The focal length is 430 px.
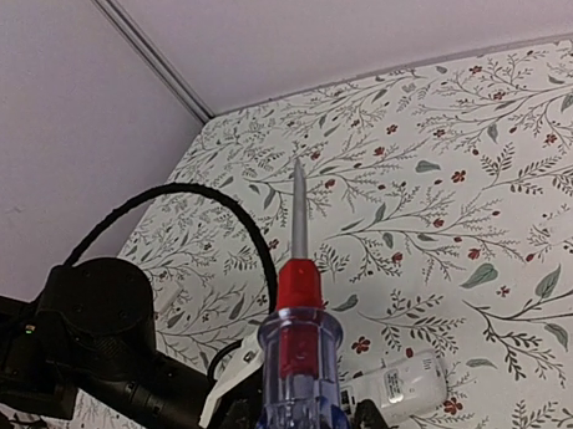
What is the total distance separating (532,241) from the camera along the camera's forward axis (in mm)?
322

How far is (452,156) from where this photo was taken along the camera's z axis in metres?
0.440

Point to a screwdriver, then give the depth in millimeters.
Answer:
(299, 341), 107 millimeters

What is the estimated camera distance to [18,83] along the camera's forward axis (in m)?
0.663

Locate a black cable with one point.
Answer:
(232, 205)

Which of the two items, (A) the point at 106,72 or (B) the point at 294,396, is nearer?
(B) the point at 294,396

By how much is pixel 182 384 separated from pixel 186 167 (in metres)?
0.622

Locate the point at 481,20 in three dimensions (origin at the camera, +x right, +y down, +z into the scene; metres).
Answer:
(0.273, -0.272, 0.512)

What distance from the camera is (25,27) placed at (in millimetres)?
661

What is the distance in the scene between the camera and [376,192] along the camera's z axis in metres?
0.476

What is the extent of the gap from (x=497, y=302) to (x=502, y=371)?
59 millimetres

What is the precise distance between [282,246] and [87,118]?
1.732 ft

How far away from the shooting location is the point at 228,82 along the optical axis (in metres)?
0.853

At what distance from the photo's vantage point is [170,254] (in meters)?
0.654

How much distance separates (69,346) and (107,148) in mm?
660

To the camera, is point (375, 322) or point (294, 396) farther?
point (375, 322)

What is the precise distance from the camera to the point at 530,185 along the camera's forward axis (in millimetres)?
355

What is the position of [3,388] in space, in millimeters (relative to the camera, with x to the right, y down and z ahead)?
(-199, 123, 236)

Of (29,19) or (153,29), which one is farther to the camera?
(153,29)
